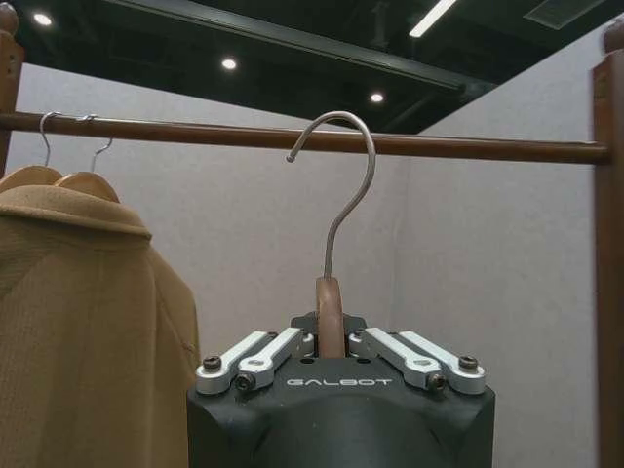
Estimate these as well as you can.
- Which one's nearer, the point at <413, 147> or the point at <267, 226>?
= point at <413, 147>
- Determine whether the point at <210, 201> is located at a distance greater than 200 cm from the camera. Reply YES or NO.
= NO
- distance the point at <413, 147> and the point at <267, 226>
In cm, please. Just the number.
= 72.1
